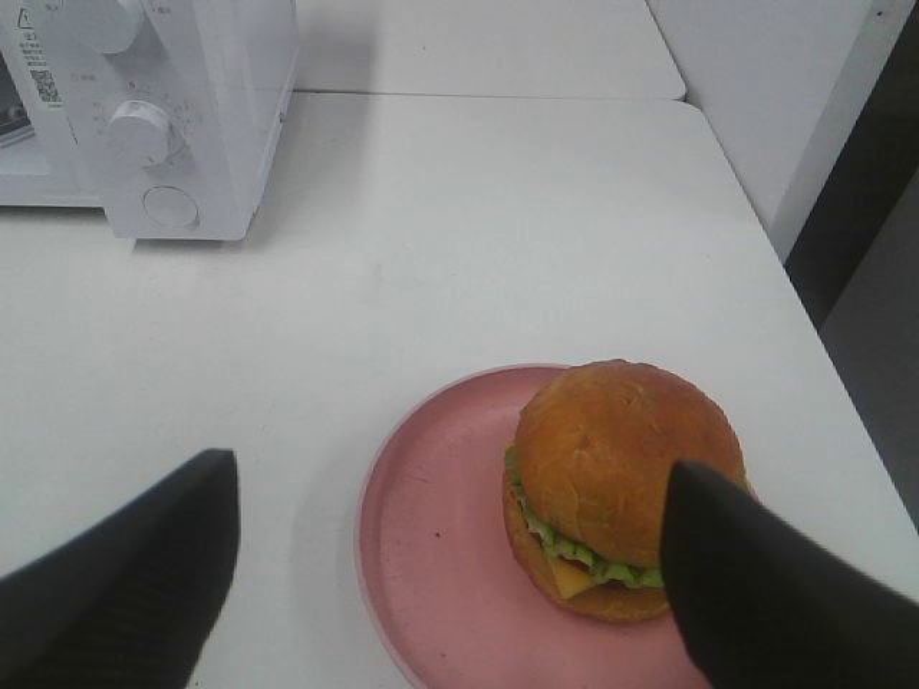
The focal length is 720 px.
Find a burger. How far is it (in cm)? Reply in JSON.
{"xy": [621, 487], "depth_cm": 29.9}
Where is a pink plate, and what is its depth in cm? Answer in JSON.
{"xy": [432, 561], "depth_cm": 36.5}
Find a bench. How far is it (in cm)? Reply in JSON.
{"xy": [474, 231], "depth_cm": 55.0}
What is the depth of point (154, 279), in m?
0.51
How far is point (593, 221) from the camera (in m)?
0.56
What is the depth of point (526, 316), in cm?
49.1
